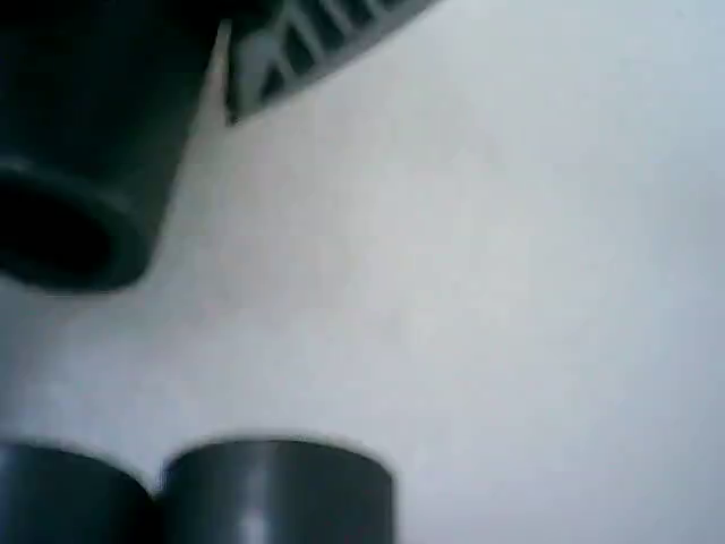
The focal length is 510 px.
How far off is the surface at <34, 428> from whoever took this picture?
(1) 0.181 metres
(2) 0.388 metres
1
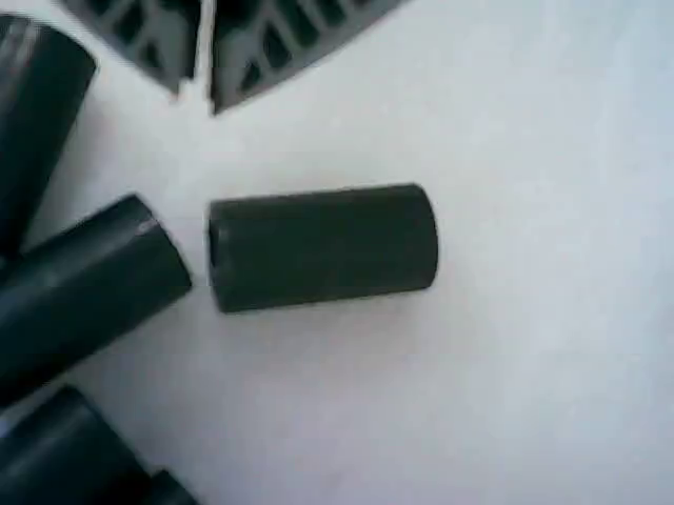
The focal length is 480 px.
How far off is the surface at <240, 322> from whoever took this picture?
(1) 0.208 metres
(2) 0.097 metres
1
